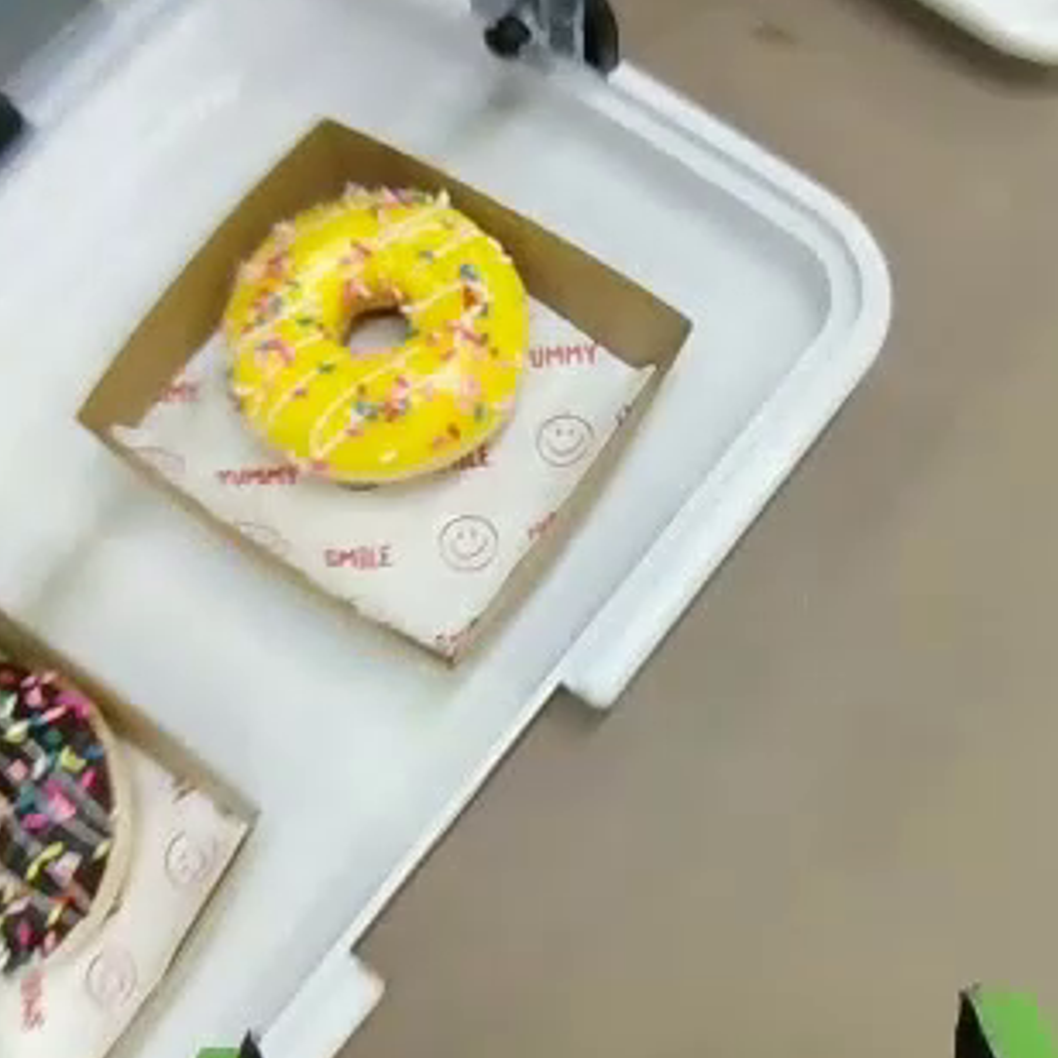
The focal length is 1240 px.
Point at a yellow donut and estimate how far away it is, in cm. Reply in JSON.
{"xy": [369, 417], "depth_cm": 34.9}
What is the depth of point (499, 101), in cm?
39.3
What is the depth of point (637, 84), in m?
0.39
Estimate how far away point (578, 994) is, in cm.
35.8
